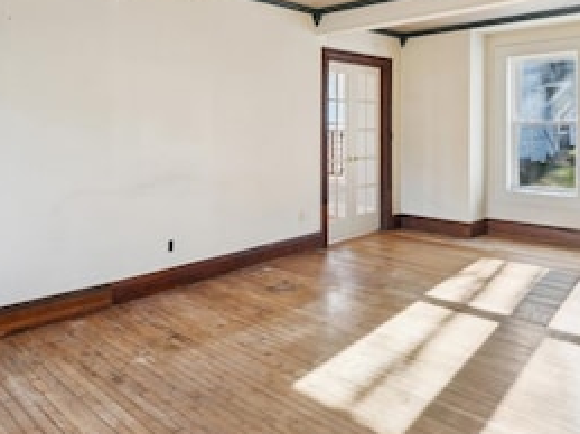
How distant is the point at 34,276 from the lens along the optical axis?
355 centimetres

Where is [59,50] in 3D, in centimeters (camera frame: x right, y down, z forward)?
(-164, -118, 342)

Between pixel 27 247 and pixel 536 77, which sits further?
pixel 536 77

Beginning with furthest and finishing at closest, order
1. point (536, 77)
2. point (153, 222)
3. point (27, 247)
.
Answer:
1. point (536, 77)
2. point (153, 222)
3. point (27, 247)

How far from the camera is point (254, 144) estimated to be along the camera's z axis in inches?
199

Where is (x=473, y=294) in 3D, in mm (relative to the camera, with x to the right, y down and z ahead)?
(1405, 544, 4623)

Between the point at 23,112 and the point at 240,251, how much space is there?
2407mm

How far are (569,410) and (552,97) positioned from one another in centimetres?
443

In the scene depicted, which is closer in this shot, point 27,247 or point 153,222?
point 27,247

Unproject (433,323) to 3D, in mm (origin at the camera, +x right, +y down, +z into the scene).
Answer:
(928, 664, 3960)

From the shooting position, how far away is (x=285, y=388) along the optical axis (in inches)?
118

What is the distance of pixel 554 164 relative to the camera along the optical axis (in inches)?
255

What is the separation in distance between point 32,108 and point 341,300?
107 inches

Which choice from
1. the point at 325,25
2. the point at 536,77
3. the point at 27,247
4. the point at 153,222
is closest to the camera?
the point at 27,247

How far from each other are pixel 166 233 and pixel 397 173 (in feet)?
11.9

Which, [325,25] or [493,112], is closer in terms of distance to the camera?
[325,25]

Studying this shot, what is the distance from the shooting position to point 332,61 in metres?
5.93

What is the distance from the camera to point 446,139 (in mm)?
6638

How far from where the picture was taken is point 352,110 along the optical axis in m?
6.33

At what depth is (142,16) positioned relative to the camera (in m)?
3.88

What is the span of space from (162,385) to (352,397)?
3.23 feet

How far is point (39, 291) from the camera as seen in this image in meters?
3.60

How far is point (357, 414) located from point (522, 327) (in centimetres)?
170
